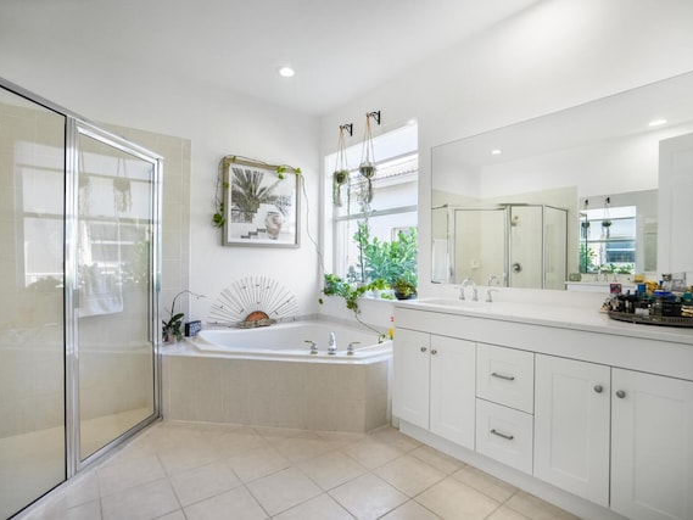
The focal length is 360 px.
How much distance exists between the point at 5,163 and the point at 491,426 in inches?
113

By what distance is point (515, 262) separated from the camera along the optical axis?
2260 mm

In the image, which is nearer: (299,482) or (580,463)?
(580,463)

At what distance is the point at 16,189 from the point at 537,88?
2.97 m

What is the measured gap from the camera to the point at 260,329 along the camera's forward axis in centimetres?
327

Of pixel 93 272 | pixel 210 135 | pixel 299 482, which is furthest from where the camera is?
pixel 210 135

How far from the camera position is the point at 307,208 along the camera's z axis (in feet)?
12.4

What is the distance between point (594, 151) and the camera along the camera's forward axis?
6.33 feet

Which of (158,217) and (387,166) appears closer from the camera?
(158,217)

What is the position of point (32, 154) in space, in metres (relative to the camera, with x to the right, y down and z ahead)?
(-1.72, -0.58, 1.99)

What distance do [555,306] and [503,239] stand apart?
0.51 meters

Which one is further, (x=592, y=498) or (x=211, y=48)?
(x=211, y=48)

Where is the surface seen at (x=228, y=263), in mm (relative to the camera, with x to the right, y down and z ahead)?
(-1077, 33, 3315)

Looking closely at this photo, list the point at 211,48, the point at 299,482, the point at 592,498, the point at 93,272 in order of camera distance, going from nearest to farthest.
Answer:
the point at 592,498
the point at 299,482
the point at 93,272
the point at 211,48

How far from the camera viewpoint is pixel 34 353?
195 centimetres

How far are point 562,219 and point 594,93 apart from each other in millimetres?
687

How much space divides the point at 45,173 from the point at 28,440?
1404 mm

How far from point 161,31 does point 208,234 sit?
1.52 meters

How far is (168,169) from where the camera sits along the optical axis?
300 centimetres

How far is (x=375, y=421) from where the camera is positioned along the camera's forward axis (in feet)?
7.91

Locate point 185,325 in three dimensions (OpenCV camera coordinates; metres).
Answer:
(-1.30, 0.53, 2.95)

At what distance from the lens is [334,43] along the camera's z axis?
8.36ft

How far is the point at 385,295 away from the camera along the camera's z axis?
3.20 meters
